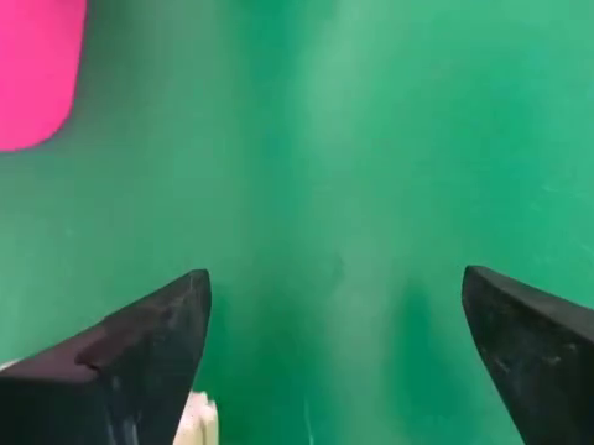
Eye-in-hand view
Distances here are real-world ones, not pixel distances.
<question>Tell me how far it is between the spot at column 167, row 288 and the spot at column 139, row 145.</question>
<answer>about 6.9 centimeters</answer>
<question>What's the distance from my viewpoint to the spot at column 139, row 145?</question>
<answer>about 14.0 centimeters</answer>
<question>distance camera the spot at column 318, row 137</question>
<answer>about 14.6 centimeters</answer>
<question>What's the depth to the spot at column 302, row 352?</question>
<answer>about 12.6 centimeters</answer>
